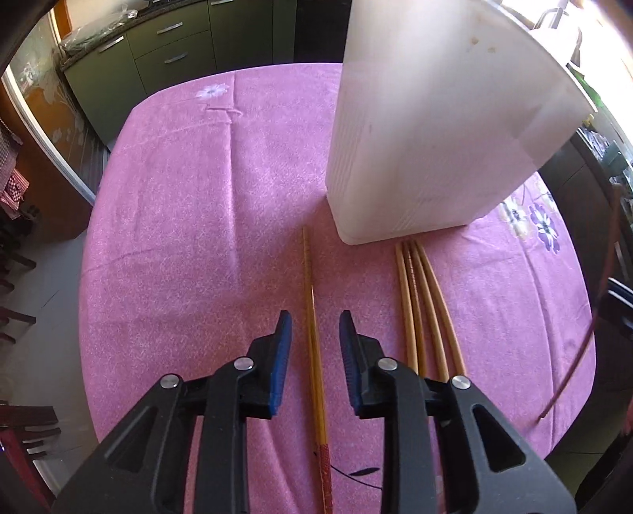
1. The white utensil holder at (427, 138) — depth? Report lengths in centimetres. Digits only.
7.2
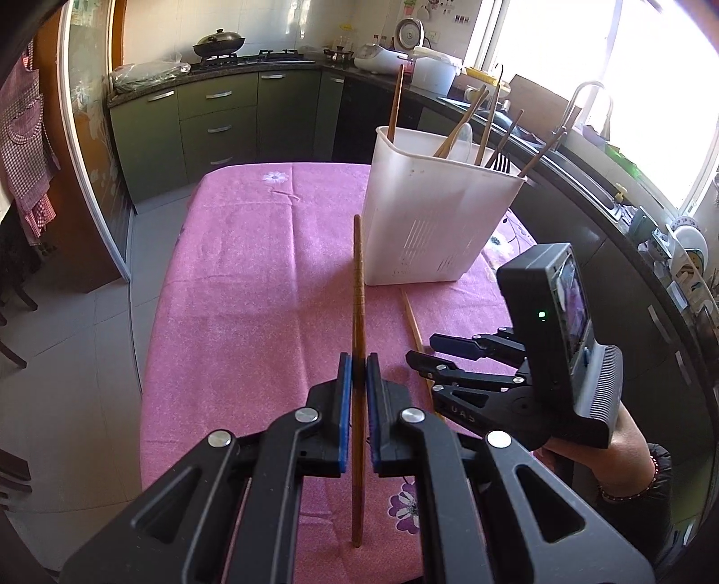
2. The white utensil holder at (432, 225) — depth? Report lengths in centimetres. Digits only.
24.0
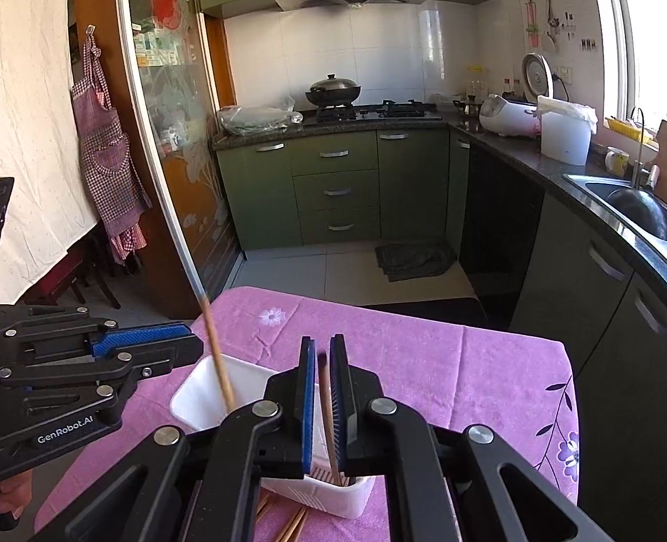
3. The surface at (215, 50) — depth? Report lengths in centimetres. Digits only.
150.6
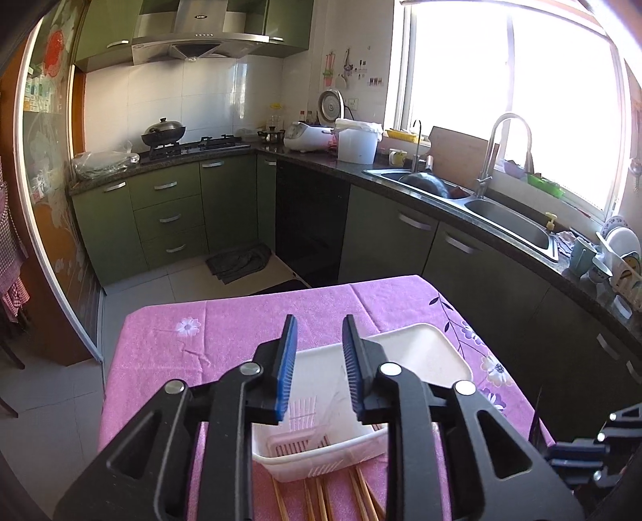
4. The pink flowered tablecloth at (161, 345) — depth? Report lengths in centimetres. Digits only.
29.8
